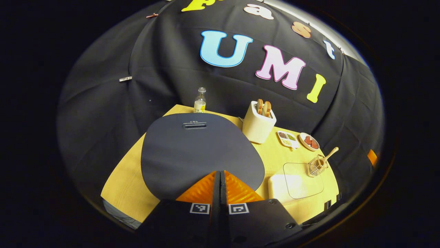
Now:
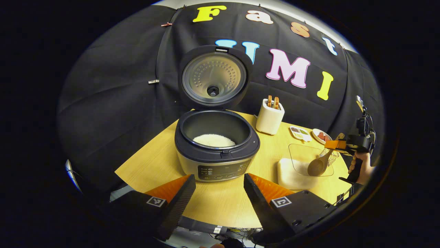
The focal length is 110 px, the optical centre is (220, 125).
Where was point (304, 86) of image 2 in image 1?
[295, 87]
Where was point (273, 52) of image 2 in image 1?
[267, 49]
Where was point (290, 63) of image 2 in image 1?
[285, 62]
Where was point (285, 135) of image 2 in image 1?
[273, 143]
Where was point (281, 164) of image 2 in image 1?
[273, 183]
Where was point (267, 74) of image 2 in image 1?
[257, 72]
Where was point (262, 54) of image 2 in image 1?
[255, 50]
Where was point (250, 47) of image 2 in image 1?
[241, 41]
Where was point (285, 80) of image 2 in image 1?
[276, 80]
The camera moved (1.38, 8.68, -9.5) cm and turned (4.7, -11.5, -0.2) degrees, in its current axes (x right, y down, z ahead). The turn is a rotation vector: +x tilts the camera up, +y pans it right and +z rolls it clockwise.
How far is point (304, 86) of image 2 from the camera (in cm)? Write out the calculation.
Same point in image 1: (295, 87)
Lens distortion: too large to triangulate
Depth by eye ≈ 62.4 cm
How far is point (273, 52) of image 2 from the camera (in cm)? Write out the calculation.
Same point in image 1: (267, 49)
Lens distortion: too large to triangulate
Depth by eye ≈ 56.3 cm
